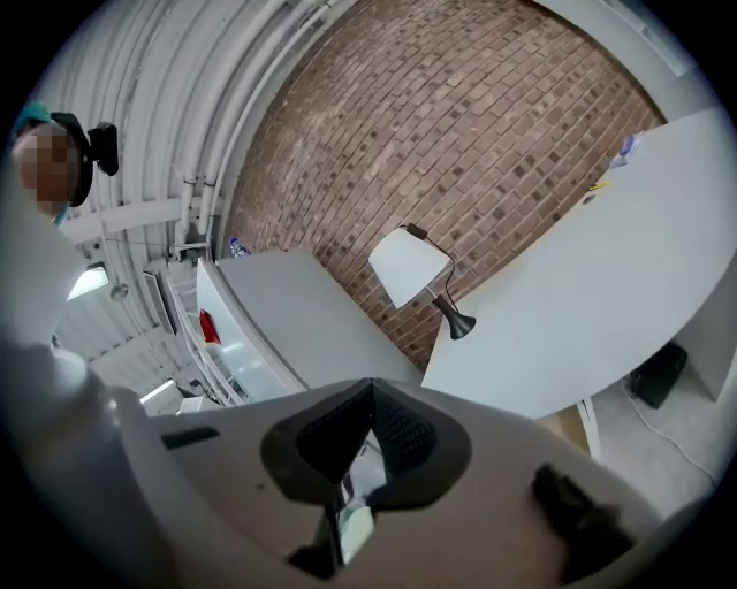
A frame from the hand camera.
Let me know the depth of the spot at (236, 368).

617 millimetres

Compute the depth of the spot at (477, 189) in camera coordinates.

588 millimetres

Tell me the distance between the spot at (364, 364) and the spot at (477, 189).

867 millimetres

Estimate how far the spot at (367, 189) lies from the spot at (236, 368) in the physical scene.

1026 millimetres

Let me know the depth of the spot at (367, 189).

775 millimetres

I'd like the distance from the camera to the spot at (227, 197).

1257 millimetres

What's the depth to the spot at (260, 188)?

1060 millimetres

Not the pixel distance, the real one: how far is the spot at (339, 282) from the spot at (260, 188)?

966 millimetres

